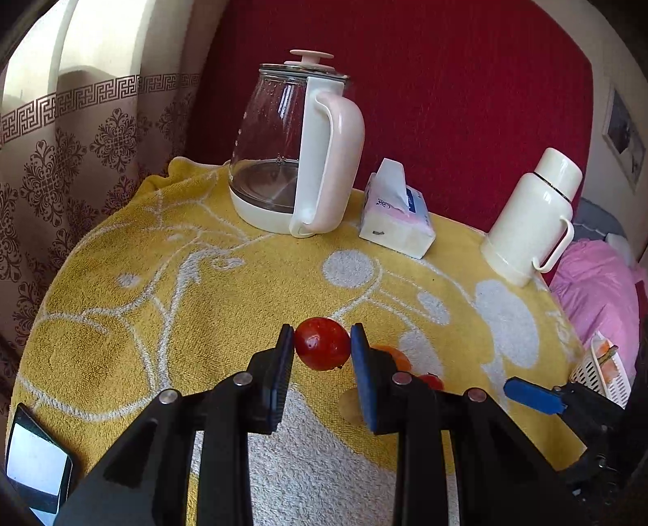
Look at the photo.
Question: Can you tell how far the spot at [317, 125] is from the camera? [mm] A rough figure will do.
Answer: 191

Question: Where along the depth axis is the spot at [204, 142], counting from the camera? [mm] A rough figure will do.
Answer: 754

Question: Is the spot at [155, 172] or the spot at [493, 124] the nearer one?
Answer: spot at [155, 172]

